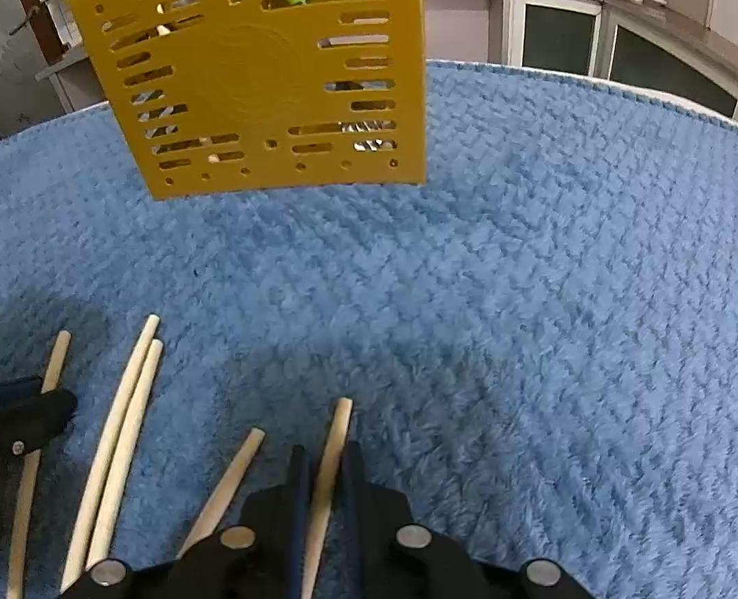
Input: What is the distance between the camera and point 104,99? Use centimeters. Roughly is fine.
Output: Approximately 95cm.
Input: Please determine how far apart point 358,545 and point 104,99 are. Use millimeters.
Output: Approximately 1318mm.
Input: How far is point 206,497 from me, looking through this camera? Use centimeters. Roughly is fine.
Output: Approximately 11cm.
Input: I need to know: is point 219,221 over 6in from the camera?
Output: Yes.
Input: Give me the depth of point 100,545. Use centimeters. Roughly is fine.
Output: Approximately 10cm.
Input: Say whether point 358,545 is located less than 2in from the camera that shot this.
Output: No.
